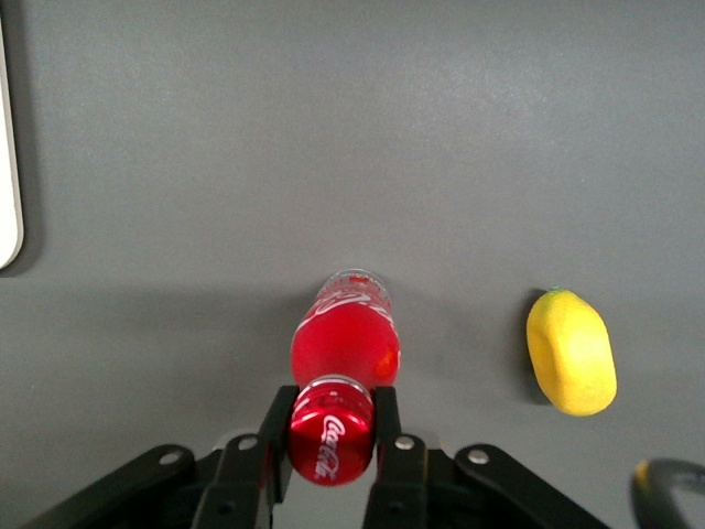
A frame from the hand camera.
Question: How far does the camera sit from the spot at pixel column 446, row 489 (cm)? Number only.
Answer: 9.7

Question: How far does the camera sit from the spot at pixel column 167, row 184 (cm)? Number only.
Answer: 29.3

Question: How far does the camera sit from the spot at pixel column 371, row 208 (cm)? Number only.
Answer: 29.8

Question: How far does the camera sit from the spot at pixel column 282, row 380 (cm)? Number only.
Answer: 31.7

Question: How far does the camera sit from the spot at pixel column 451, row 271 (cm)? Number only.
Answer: 30.6

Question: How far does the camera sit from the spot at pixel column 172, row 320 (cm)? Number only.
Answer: 30.8

